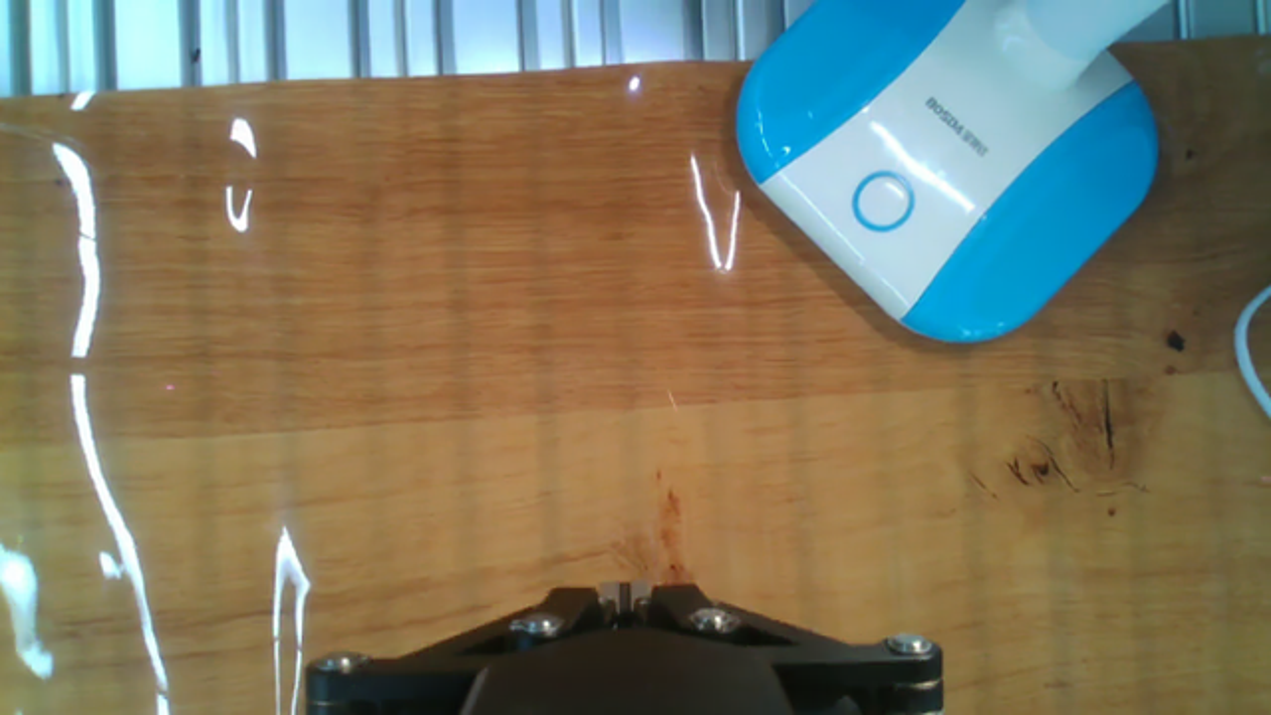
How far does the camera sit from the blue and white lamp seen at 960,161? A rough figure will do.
around 38 cm

